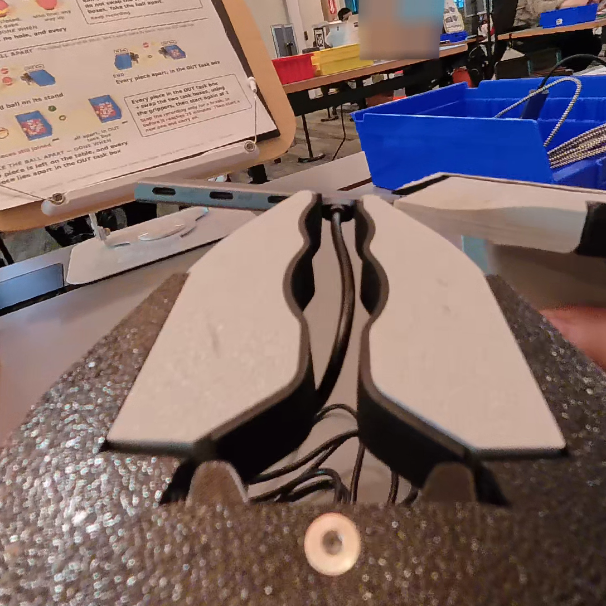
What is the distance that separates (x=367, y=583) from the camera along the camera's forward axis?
51 millimetres

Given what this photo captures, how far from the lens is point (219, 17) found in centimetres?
48.7

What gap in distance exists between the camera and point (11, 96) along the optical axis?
0.41 m

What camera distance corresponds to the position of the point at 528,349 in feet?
0.25

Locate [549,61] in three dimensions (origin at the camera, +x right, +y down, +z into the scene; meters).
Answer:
(0.483, -0.477, 0.774)

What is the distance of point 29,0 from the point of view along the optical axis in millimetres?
427

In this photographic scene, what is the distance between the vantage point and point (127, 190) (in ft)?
1.42

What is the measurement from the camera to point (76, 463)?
0.220 feet

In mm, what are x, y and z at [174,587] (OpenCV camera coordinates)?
(-13, 28, 52)

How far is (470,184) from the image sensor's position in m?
0.13

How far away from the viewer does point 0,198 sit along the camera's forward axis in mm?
398
